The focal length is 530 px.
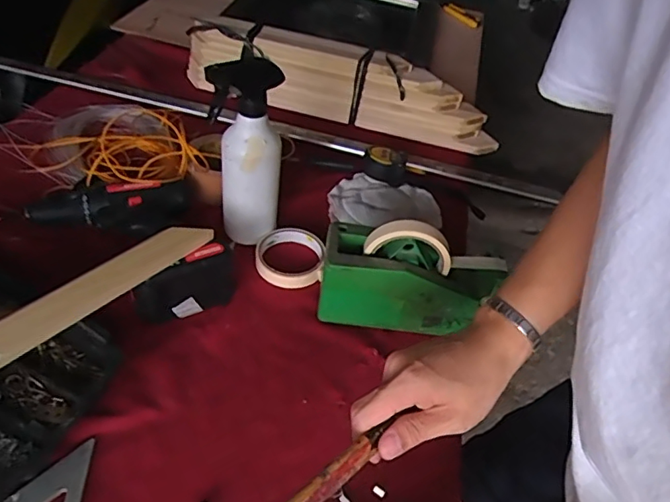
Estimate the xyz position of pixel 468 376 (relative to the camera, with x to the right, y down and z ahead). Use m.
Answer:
(0.097, 0.091, 0.388)

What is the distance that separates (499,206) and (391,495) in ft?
5.476

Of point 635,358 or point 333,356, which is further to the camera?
point 333,356

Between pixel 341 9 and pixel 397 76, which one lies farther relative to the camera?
pixel 341 9

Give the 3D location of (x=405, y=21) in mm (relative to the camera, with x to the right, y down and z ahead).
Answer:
(171, -562, 1301)

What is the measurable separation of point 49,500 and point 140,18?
3.447 ft

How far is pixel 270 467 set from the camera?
18.73 inches

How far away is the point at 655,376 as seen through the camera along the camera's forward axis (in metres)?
0.281

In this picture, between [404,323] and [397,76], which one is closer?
[404,323]

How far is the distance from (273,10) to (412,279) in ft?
2.828

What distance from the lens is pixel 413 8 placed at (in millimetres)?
1308

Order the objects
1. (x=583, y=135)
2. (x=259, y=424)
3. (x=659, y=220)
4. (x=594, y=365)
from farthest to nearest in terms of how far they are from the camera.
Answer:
(x=583, y=135) → (x=259, y=424) → (x=594, y=365) → (x=659, y=220)

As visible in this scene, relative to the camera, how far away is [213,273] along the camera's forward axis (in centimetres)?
57.4

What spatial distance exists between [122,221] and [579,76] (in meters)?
0.516

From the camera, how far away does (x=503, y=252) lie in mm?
2010

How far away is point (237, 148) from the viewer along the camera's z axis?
58.6 cm

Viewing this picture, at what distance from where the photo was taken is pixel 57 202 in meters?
0.639

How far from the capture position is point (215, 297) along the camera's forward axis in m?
0.604

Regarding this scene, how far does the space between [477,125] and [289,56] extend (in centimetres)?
34.1

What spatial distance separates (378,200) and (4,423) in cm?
51.5

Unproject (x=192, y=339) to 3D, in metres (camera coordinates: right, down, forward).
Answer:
(-0.151, 0.095, 0.567)

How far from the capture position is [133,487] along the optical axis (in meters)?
0.451

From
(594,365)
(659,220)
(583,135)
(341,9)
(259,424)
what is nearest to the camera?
(659,220)
